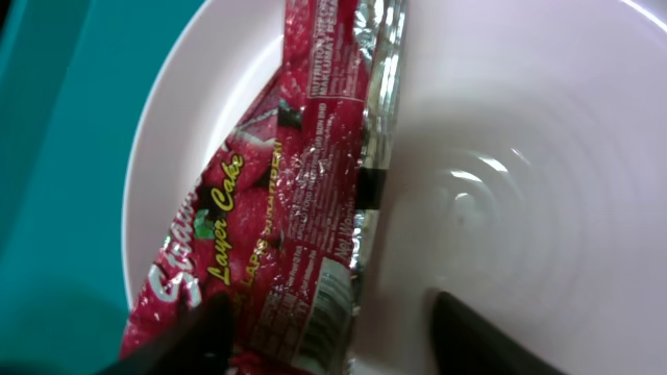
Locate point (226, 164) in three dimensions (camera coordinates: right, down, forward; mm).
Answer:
(-29, -6, 94)

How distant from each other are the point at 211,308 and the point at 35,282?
0.108 metres

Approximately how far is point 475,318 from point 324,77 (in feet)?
0.230

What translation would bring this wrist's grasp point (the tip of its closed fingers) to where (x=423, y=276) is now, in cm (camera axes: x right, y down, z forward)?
(2.8, -0.8, 0.6)

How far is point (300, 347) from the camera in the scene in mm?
93

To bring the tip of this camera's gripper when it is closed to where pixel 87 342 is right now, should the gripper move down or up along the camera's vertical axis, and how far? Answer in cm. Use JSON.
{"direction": "down", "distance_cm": 2.6}

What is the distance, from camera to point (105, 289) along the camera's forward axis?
0.129m

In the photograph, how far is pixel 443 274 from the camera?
0.100 meters

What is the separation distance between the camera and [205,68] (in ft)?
0.350

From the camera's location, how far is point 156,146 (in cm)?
10.5

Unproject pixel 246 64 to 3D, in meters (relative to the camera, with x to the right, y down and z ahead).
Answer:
(-0.027, -0.039, 0.108)

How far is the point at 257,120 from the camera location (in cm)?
9.5

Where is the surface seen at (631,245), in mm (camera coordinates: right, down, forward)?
(82, 16, 91)

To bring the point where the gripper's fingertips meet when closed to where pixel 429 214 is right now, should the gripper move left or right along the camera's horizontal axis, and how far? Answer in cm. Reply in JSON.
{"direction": "right", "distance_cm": 3.0}

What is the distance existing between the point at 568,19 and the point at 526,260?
71mm

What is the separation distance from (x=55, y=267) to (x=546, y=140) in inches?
7.21

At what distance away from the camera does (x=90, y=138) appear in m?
0.134

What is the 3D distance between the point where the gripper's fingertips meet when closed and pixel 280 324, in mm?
14

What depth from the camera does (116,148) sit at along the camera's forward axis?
0.429 ft

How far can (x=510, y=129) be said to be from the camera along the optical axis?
0.099 meters

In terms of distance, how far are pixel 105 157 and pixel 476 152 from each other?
135 millimetres

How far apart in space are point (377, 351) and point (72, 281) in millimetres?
121
